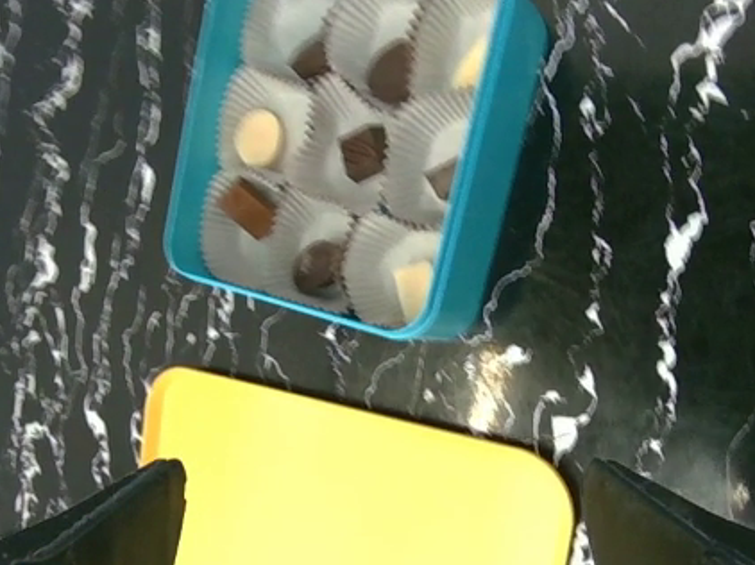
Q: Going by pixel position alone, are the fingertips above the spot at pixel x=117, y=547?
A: Yes
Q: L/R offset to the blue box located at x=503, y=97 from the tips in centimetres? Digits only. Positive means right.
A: 5.7
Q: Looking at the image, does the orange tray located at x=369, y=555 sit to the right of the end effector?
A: No
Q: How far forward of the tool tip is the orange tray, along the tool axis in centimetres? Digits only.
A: 11.1
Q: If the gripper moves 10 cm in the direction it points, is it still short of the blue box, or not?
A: Yes
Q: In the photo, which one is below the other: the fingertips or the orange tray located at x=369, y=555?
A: The orange tray located at x=369, y=555
